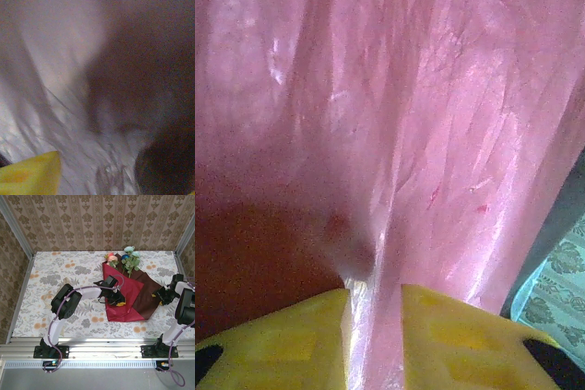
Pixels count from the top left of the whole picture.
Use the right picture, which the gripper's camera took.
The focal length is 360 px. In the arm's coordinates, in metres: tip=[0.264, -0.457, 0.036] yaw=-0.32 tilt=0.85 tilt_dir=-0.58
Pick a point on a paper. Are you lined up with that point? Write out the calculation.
Paper: pixel (436, 89)
Going straight down, the gripper lands at: (350, 286)
Gap right in the picture ≈ 0.039 m
Gap up in the picture ≈ 0.042 m
Picture right, in the arm's axes = (cos(yaw), sin(yaw)) = (cos(-0.32), sin(-0.32)) = (0.949, -0.315)
Picture up, in the arm's axes = (-sin(yaw), cos(yaw)) = (0.315, 0.949)
Move = gap right × picture right + gap up × picture up = 0.039 × (0.949, -0.315) + 0.042 × (0.315, 0.949) = (0.050, 0.028) m
Target = tip + move = (0.264, -0.457) + (0.050, 0.028) = (0.314, -0.429) m
Distance to move = √(0.050² + 0.028²) = 0.057 m
Lined up (within 0.02 m)? 0.057 ≥ 0.02, so no
